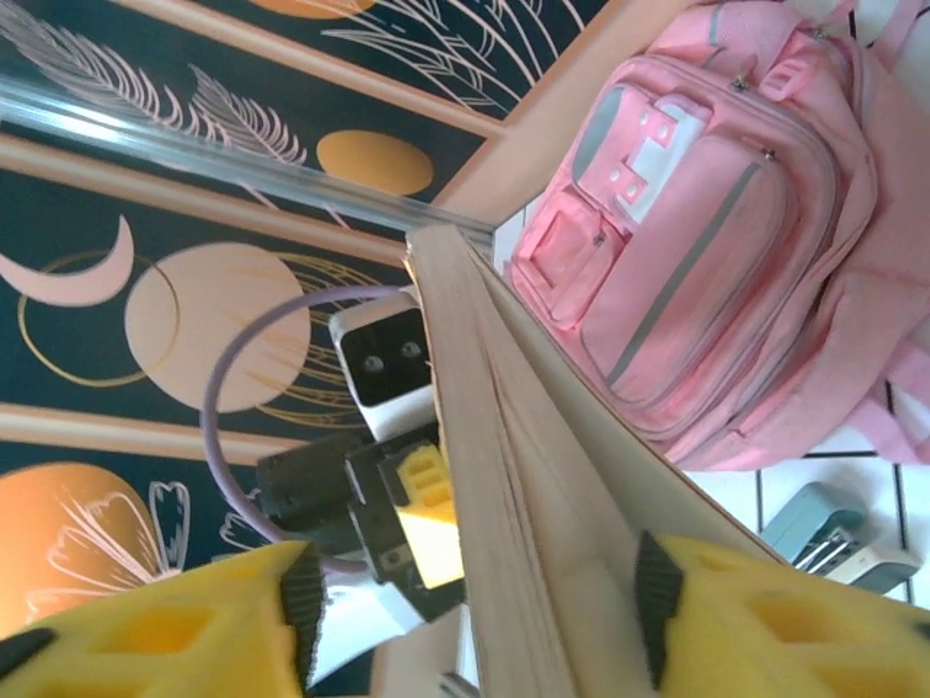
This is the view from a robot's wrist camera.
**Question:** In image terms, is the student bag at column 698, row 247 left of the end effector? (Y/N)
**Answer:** N

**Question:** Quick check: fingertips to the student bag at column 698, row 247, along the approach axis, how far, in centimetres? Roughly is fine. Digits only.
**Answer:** 37

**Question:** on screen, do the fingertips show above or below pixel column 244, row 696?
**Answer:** above

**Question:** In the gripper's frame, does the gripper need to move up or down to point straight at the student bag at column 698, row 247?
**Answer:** down

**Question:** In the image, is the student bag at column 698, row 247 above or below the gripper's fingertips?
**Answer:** above

